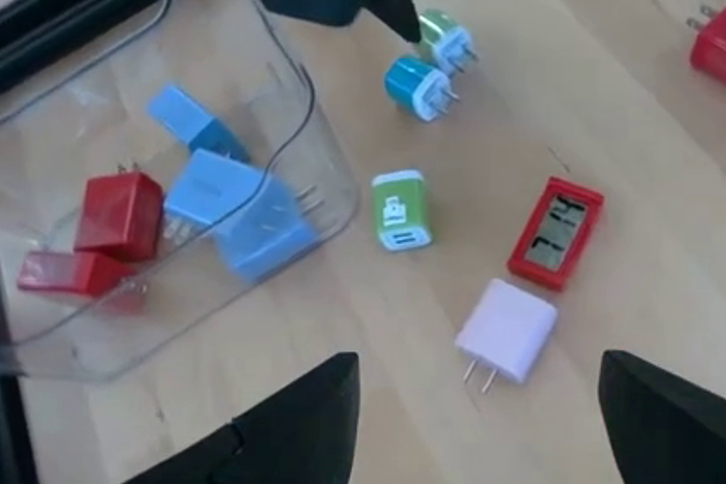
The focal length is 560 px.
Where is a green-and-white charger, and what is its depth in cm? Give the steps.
Location: (400, 208)
Edge pixels: (395, 171), (405, 250)
Apparent size = sqrt((405 - 395)^2 + (250 - 171)^2) = 80 px
Actual size ≈ 4.8 cm
Depth = focal length * actual size / apparent size = 560 * 4.8 / 80 = 33.6 cm
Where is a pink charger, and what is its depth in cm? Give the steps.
Location: (508, 333)
Edge pixels: (486, 367), (528, 291)
Apparent size = sqrt((528 - 486)^2 + (367 - 291)^2) = 87 px
Actual size ≈ 4.7 cm
Depth = focal length * actual size / apparent size = 560 * 4.7 / 87 = 30.3 cm
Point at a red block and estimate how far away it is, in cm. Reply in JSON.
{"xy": [553, 234], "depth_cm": 32.9}
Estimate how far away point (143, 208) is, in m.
0.38
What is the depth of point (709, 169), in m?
0.34
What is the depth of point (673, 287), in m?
0.32
